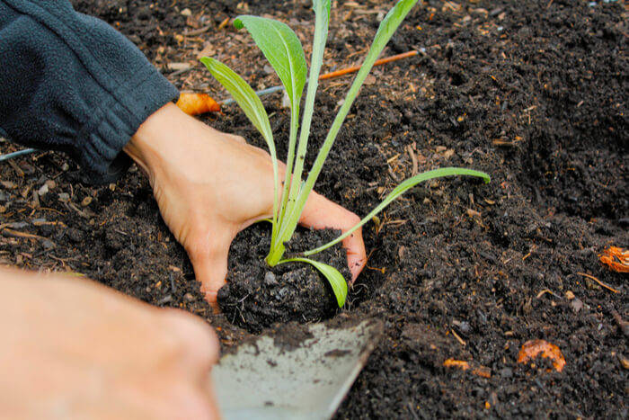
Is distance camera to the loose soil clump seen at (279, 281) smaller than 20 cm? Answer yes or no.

no

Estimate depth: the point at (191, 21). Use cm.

about 60.5 cm

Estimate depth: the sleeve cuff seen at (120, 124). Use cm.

about 40.1 cm

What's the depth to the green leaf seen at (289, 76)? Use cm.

about 38.8 cm

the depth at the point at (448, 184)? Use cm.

about 46.0 cm

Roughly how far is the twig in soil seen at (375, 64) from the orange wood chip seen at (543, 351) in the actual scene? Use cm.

about 28.2 cm

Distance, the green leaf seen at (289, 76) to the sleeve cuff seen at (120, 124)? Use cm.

about 10.6 cm

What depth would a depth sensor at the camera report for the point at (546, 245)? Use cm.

about 43.5 cm

